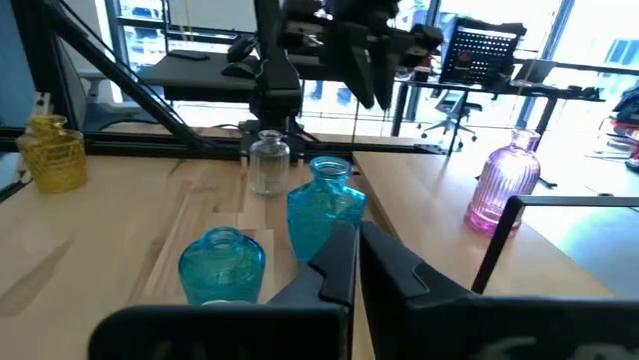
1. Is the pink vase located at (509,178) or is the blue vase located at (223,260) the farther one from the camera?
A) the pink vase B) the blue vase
A)
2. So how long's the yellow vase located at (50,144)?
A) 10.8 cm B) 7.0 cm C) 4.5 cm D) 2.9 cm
A)
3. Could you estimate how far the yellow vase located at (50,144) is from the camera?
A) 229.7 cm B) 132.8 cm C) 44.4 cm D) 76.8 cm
C)
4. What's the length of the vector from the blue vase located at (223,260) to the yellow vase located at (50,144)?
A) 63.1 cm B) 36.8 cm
B)
